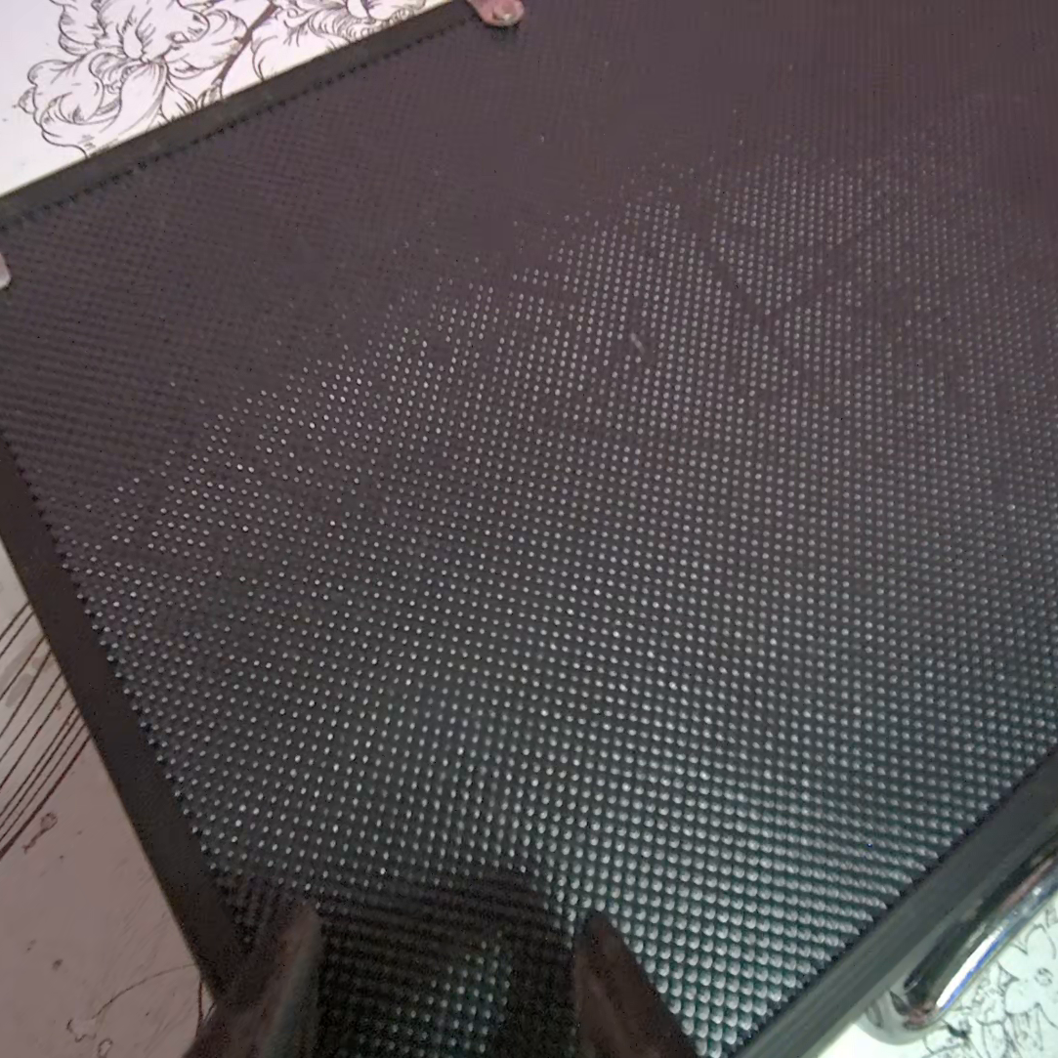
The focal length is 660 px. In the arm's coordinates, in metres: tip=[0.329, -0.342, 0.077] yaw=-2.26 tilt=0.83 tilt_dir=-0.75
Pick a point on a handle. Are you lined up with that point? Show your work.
Handle: at (908, 1011)
Where the gripper would land, going straight down: (450, 941)
Gap right in the picture ≈ 0.112 m
Gap up in the picture ≈ -0.021 m
Picture right, in the arm's axes = (cos(yaw), sin(yaw)) = (cos(-2.26), sin(-2.26)) = (-0.636, -0.772)
Picture up, in the arm's axes = (-sin(yaw), cos(yaw)) = (0.772, -0.636)
Move = gap right × picture right + gap up × picture up = 0.112 × (-0.636, -0.772) + (-0.021) × (0.772, -0.636) = (-0.087, -0.073) m
Target = tip + move = (0.329, -0.342) + (-0.087, -0.073) = (0.242, -0.415) m
Distance to move = √((-0.087)² + (-0.073)²) = 0.114 m
Lined up (within 0.02 m)? 0.114 ≥ 0.02, so no
